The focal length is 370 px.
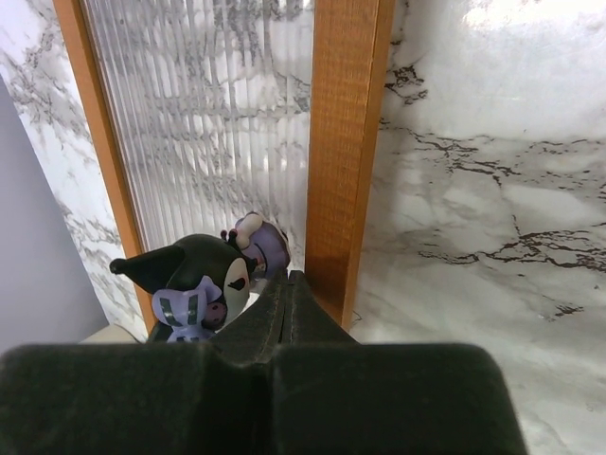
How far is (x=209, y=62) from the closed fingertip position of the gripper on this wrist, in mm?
103

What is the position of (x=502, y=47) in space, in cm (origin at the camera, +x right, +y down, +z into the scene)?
(5.2, -4.8, 9.6)

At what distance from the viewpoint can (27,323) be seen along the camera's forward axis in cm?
45.9

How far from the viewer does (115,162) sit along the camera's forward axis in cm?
22.4

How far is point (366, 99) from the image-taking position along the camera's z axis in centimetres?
10.1

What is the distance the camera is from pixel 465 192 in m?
0.118

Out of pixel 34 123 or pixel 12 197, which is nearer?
pixel 34 123

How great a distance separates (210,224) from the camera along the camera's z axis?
0.221 meters

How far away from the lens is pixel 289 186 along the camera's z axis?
167 mm

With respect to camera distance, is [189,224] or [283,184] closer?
[283,184]

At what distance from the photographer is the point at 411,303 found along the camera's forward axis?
0.151 metres

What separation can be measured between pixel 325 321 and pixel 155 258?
0.060 m

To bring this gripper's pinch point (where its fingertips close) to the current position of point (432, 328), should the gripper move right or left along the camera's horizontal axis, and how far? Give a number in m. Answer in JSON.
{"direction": "right", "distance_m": 0.057}

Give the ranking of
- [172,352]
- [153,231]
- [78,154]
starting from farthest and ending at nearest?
[78,154], [153,231], [172,352]

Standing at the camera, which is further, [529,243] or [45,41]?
[45,41]

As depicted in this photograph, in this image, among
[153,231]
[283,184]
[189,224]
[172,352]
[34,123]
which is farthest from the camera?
[34,123]

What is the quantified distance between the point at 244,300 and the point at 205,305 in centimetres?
1.9

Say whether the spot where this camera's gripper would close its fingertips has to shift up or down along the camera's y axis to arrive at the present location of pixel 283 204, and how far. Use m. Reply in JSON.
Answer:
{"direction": "up", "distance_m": 0.031}

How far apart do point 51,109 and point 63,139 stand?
0.026m

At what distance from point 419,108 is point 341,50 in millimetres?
33

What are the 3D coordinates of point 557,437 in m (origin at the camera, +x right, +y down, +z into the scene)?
(0.092, 0.076, 0.134)

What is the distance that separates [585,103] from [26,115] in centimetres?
44.4

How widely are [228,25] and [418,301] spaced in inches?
5.34

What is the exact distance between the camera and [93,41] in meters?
0.190

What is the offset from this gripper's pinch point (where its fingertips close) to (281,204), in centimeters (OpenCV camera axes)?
(-0.5, -3.1, 2.6)

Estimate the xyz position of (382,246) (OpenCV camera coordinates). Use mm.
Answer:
(31, 7, 149)

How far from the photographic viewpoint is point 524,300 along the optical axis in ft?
0.396
